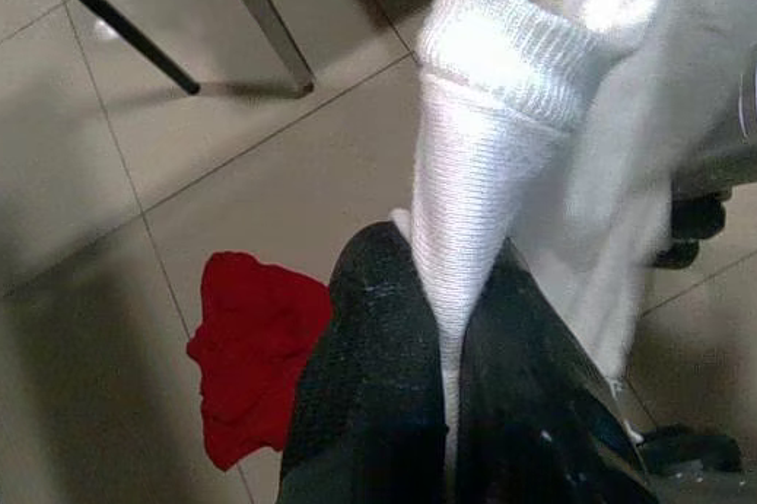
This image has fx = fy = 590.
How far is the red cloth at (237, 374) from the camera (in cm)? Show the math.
True span ~ 30.4 cm
Edges: (209, 455), (276, 267)
Span in the image = sqrt((276 - 209)**2 + (455 - 267)**2) = 200 px
Depth = focal length * true span / span in the image = 590 * 30.4 / 200 = 89.7 cm
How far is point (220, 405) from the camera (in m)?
0.916
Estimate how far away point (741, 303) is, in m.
0.846
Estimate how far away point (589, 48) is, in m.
0.064
